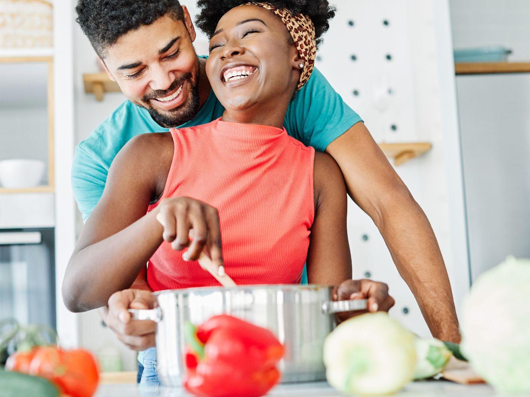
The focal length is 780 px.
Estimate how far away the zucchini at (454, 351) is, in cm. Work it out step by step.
Edge pixels: (443, 340), (467, 360)
Physical span: about 3.4 cm
Span in pixels = sqrt((467 - 443)^2 + (360 - 340)^2) = 31 px
Depth = focal length * physical span / span in pixels = 780 * 3.4 / 31 = 85.5 cm
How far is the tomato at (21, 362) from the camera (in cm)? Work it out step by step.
Edge pixels: (34, 346), (27, 374)
Physical span: about 2.4 cm
Span in pixels = sqrt((34 - 27)^2 + (374 - 346)^2) = 29 px
Depth = focal length * physical span / span in pixels = 780 * 2.4 / 29 = 64.6 cm
